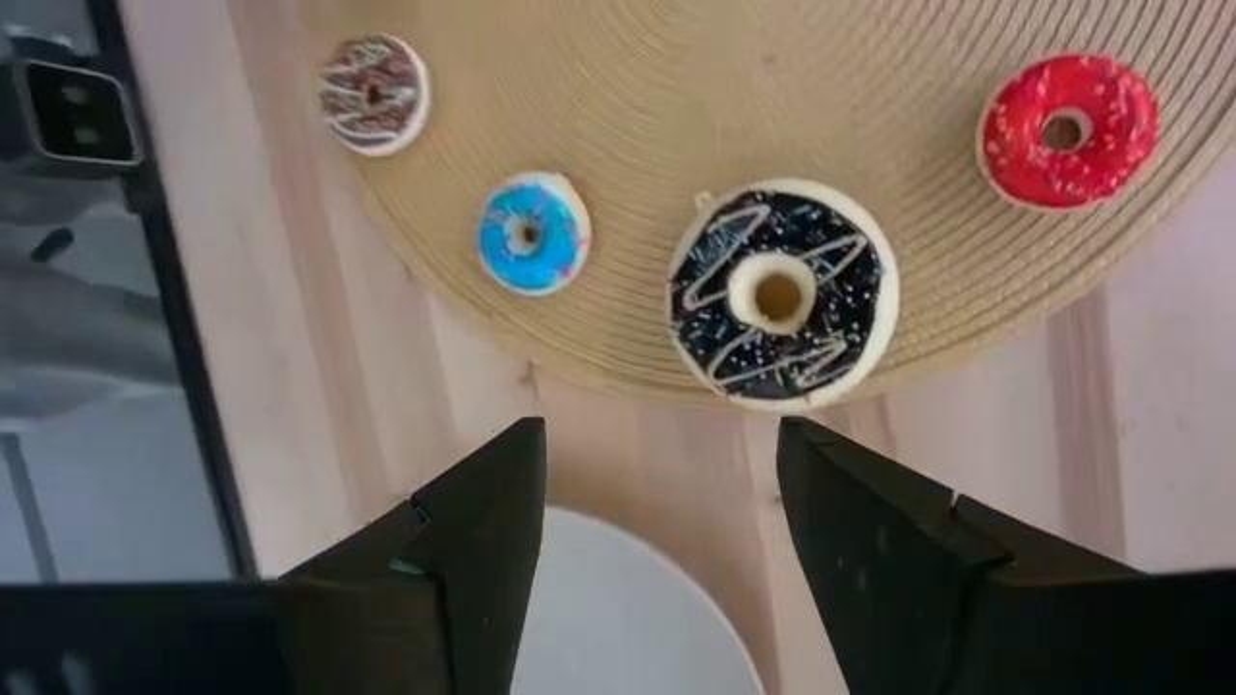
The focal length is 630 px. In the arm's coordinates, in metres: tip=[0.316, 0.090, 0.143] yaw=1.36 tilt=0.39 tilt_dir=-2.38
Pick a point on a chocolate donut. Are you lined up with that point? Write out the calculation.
Chocolate donut: pixel (785, 292)
Going straight down, the gripper lands at: (754, 352)
Offset right in the picture ≈ 0.008 m
Offset up in the picture ≈ 0.020 m
Picture right, in the arm's axes = (cos(yaw), sin(yaw)) = (cos(1.36), sin(1.36)) = (0.209, 0.978)
Picture up, in the arm's axes = (-sin(yaw), cos(yaw)) = (-0.978, 0.209)
Move = offset right · picture right + offset up · picture up = 0.008 · (0.209, 0.978) + 0.020 · (-0.978, 0.209) = (-0.018, 0.012) m
Goal = tip + move = (0.316, 0.090) + (-0.018, 0.012) = (0.298, 0.102) m
Length of the move = √((-0.018)² + 0.012²) = 0.022 m
Lined up (within 0.02 m)? 0.022 ≥ 0.02, so no
